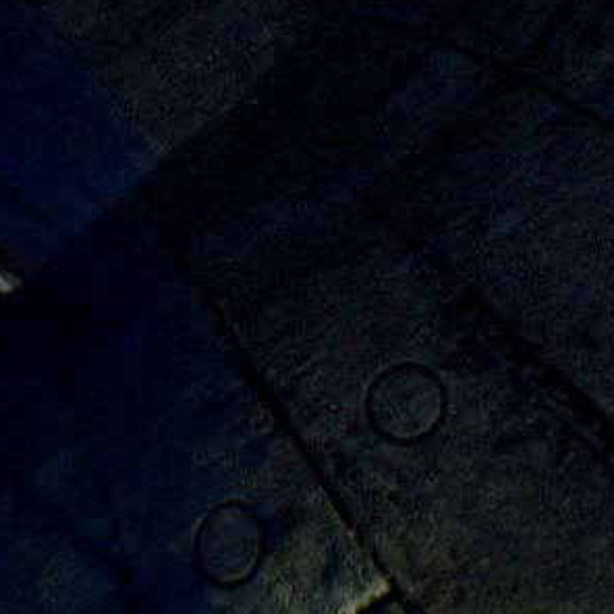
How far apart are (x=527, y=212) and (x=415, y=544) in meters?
0.50

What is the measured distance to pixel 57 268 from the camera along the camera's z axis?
1678mm

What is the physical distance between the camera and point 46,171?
4.15 meters

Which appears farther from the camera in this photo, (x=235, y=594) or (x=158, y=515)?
(x=158, y=515)

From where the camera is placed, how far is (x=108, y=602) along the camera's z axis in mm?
1041

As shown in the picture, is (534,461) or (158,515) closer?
(534,461)

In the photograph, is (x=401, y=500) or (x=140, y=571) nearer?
(x=401, y=500)

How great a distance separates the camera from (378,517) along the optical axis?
37.2 inches

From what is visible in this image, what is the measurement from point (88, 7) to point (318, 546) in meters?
3.53

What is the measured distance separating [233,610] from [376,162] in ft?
2.49

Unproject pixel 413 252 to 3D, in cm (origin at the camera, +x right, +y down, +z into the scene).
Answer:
(16, -10, 110)

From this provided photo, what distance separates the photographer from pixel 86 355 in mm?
1328

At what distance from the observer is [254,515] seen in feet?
3.32

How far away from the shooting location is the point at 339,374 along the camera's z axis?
105 cm

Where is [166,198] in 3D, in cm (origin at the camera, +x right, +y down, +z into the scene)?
(-34, -27, 155)

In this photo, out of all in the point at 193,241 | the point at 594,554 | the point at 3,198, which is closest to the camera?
the point at 594,554

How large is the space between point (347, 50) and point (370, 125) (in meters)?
0.30

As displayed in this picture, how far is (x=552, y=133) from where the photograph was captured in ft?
3.53

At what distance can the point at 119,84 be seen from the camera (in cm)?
401

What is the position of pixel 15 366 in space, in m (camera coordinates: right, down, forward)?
(-0.65, 0.13, 1.43)

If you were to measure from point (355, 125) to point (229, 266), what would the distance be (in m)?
0.38

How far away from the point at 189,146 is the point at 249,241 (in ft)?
1.96

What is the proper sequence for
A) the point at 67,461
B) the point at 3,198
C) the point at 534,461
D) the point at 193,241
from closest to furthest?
the point at 534,461, the point at 67,461, the point at 193,241, the point at 3,198
